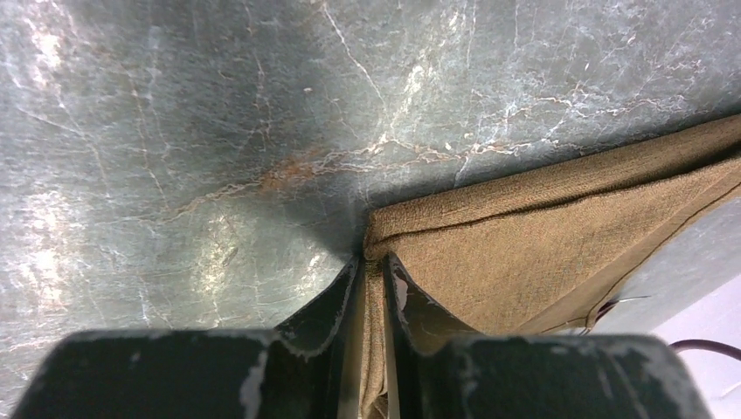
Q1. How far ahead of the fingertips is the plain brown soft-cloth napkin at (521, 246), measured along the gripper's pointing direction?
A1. Around 1.9 cm to go.

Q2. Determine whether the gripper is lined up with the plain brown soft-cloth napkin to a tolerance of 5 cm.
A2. no

